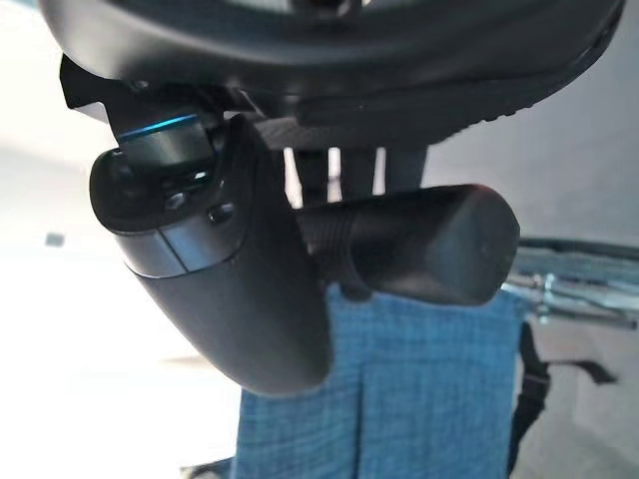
For point [396, 434] and point [324, 377], how much farther from the camera is the first? -> 11.8 centimetres
For point [384, 312] and point [229, 271], how much farther from the camera is the first? -> 17.6 centimetres
For this image, determine the depth of point [444, 256]. -> 8.2 centimetres
From this vantage point, how far off is point [539, 95]? -> 5.8 centimetres
What distance is point [456, 230] from the camera at? -> 8.3 centimetres
Judging from the image, how far is point [396, 434] from point [324, 377]? -> 15.9 centimetres
